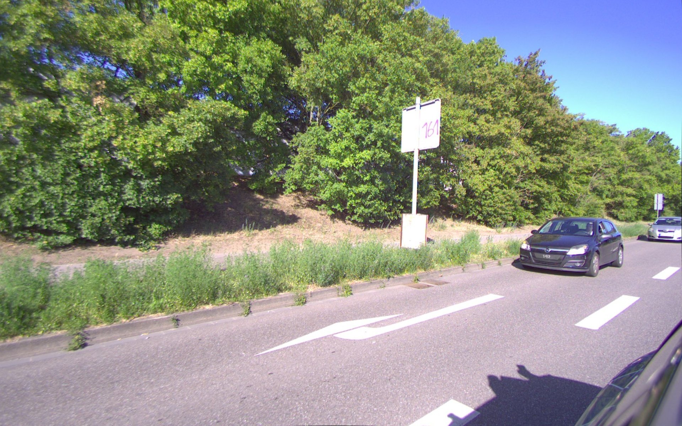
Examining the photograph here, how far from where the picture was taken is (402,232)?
30.8 ft

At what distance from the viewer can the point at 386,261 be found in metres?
7.41

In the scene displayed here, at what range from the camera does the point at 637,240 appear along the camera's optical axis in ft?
66.7

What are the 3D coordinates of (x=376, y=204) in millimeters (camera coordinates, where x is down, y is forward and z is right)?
(-176, 13943, 1598)

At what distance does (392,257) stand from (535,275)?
152 inches

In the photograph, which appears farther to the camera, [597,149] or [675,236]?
[597,149]

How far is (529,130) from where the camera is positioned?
23338 mm

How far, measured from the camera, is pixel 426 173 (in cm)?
1574

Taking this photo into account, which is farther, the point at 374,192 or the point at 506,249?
the point at 374,192

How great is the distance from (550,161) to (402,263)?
1989 centimetres

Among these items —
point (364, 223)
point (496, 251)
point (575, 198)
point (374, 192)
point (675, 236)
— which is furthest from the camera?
point (575, 198)

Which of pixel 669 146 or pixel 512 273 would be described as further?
pixel 669 146

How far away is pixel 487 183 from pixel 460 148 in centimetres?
297

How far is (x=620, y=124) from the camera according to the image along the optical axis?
4651 cm

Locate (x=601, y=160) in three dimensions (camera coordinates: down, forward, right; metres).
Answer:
(-4.66, 35.09, 26.33)

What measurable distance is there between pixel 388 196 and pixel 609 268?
757 cm

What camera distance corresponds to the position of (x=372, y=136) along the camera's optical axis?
12206 mm

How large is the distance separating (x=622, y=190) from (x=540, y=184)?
27.2 metres

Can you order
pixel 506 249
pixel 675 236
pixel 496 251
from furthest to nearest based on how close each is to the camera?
pixel 675 236
pixel 506 249
pixel 496 251

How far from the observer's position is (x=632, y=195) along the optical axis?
40975mm

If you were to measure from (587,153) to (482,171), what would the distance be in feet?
65.5

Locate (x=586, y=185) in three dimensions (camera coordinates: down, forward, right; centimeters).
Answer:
(-206, 3142, 2227)

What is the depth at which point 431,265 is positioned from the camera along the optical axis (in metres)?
8.29
